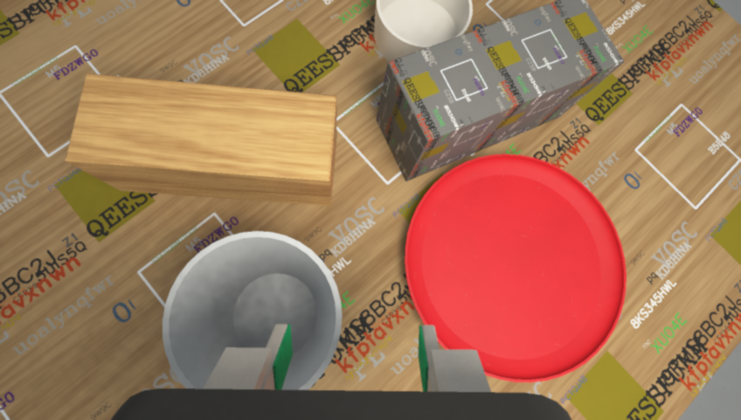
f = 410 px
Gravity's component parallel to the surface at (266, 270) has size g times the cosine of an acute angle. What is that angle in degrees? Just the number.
11
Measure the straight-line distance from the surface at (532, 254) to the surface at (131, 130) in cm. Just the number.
27
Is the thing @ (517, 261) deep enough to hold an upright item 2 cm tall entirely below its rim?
No
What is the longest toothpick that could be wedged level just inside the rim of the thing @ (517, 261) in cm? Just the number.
16
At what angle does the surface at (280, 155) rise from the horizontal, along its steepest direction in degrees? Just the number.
0
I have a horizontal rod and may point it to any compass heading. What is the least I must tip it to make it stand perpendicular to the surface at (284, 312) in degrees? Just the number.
90
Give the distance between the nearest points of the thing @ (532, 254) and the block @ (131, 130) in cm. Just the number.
6
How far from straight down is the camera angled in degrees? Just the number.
14
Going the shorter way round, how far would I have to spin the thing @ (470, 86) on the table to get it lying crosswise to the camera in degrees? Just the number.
24
